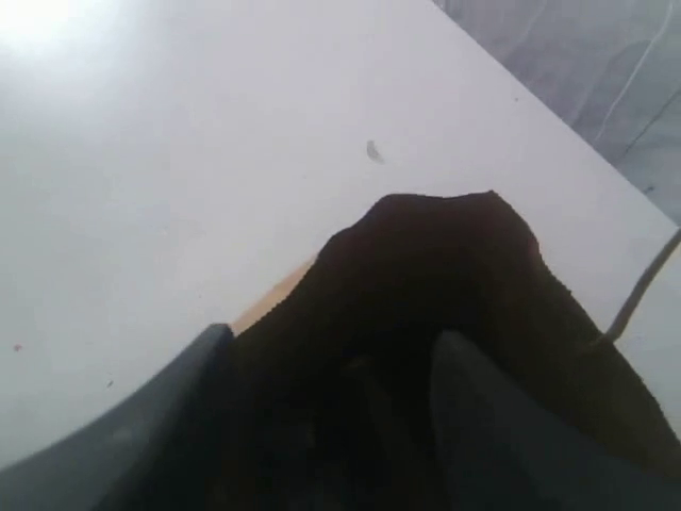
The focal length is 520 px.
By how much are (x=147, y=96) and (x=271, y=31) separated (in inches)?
7.18

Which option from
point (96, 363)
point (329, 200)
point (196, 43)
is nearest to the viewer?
point (96, 363)

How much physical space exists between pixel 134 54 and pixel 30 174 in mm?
198

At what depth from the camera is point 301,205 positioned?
1.771ft

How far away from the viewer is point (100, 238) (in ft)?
1.68

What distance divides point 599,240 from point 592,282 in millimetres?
51

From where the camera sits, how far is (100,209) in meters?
0.53

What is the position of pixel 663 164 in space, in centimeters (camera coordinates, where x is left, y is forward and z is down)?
(-39.4, 64.4, -8.2)

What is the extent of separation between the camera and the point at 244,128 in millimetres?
594

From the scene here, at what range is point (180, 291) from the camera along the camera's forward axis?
0.49 meters

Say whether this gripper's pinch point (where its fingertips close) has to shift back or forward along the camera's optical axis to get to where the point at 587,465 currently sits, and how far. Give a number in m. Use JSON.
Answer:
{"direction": "back", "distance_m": 0.048}

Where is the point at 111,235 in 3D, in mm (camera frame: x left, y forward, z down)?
(223, 516, 3)

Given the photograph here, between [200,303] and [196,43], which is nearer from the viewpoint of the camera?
[200,303]

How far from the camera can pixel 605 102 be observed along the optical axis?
0.68m

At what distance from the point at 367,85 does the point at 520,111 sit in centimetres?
18.3

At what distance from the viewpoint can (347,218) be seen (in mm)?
534

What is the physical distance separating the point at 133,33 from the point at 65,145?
0.19 meters

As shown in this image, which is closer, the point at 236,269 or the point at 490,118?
the point at 236,269

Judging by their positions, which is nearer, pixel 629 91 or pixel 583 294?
pixel 583 294

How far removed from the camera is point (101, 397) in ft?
1.43

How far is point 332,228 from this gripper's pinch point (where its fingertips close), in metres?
0.41

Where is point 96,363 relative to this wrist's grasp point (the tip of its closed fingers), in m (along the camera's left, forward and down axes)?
(0.207, 0.331, 0.080)

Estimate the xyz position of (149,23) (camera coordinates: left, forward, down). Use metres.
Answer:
(0.244, 0.681, -0.268)

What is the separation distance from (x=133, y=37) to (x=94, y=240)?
29.5 cm

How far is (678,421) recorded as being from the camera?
17.27 inches

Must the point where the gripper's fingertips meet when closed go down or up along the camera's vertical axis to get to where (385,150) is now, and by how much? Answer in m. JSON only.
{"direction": "up", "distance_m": 0.123}

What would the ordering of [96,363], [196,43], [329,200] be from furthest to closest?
[196,43], [329,200], [96,363]
